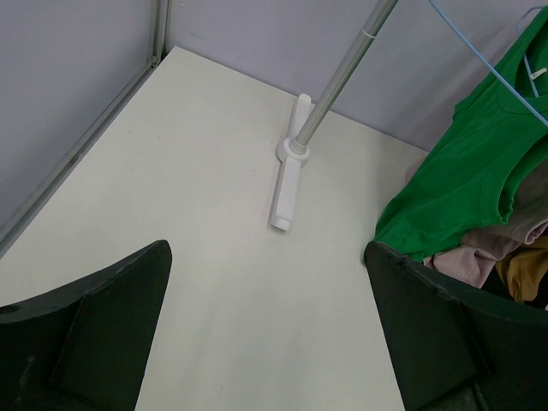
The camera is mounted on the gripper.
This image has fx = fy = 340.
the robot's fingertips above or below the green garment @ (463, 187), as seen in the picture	below
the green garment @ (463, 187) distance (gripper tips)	16.8 inches
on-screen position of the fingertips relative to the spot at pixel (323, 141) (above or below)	below
